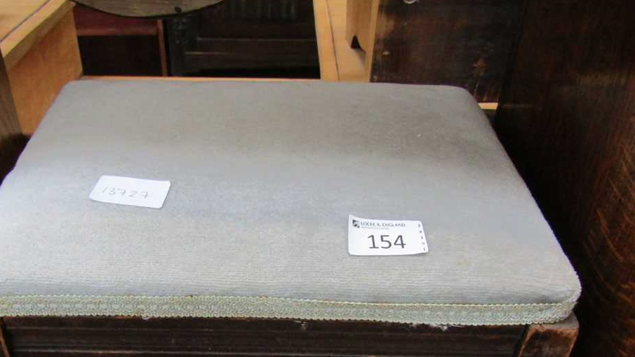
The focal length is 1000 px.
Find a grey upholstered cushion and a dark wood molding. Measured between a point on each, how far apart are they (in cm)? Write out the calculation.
Grey upholstered cushion: pixel (266, 210), depth ≈ 62.3 cm
Dark wood molding: pixel (259, 342), depth ≈ 61.7 cm
Offset across the image ≈ 8.2 cm
Depth offset = 62.3 - 61.7 = 0.6 cm
Distance = √(offset across the image² + depth offset²) = √(8.2² + 0.6²) = 8.2 cm
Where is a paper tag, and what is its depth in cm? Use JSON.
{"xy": [385, 236], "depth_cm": 60.5}
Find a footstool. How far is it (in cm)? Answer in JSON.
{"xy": [264, 274], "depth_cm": 58.4}
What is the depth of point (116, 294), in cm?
58.2
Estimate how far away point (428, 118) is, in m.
0.74
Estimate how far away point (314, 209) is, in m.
0.63
